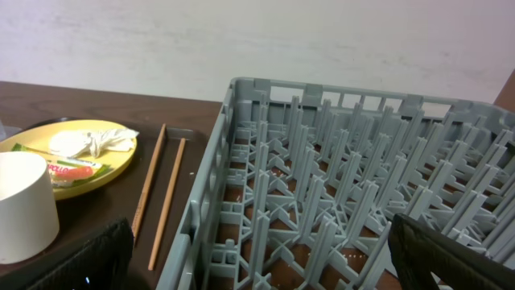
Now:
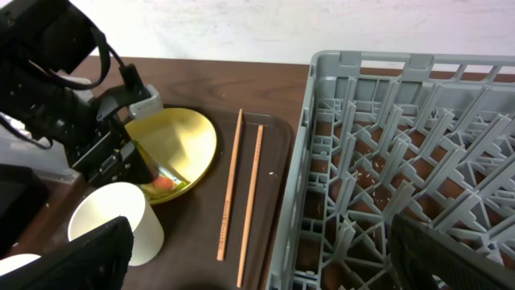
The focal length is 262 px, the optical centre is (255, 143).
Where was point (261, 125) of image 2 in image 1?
[183, 138]
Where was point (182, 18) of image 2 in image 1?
[111, 51]
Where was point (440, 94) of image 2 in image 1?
[330, 116]
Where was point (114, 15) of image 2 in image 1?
[35, 40]
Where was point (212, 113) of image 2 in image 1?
[133, 127]
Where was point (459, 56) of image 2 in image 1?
[339, 87]
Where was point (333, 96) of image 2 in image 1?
[250, 119]
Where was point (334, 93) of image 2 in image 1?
[250, 115]
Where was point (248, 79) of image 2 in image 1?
[172, 108]
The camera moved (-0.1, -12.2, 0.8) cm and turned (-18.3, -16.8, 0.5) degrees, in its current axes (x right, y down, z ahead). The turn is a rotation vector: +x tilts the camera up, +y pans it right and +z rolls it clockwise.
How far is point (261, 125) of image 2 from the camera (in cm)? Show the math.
Match in image 1: (183, 138)
Lens distortion: small
Corrected for the turn = (183, 138) rotated by (18.3, 16.8, -0.5) degrees = (260, 52)
Disparity in y = 52 - 125 = -73 px
Pixels from centre = 52 - 143 = -91 px
Depth = (focal length · move down - pixels from centre · move ahead) / disparity = (262 · (-12.2) - (-91) · 0.8) / (-73) = (-3196.4 - (-72.8)) / (-73) = -3123.6 / (-73) = 42.8 cm
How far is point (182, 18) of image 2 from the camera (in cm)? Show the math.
Match in image 1: (111, 51)
Lens distortion: small
Corrected for the turn = (111, 51) rotated by (18.3, 16.8, -0.5) degrees = (183, -39)
Disparity in y = -39 - 18 = -57 px
Pixels from centre = -39 - 143 = -182 px
Depth = (focal length · move down - pixels from centre · move ahead) / disparity = (262 · (-12.2) - (-182) · 0.8) / (-57) = (-3196.4 - (-145.6)) / (-57) = -3050.8 / (-57) = 53.5 cm
